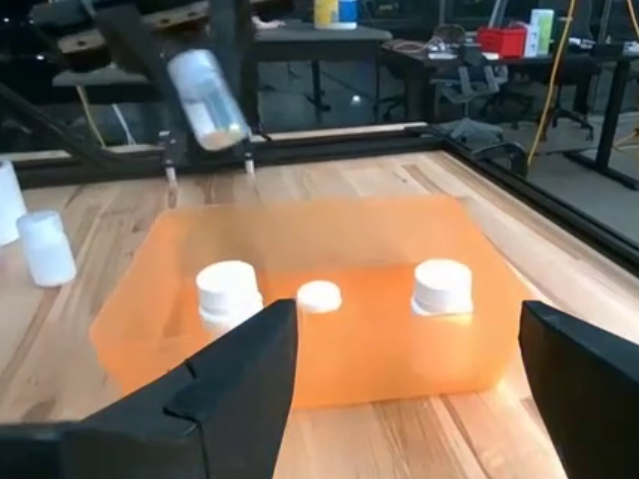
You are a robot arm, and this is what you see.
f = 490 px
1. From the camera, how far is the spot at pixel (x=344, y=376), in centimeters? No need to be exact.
29 cm
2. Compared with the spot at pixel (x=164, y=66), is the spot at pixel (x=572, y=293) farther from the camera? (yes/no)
yes
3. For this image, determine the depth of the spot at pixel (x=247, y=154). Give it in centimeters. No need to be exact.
72 cm
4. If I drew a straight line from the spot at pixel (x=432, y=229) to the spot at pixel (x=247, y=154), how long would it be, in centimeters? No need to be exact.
37 cm
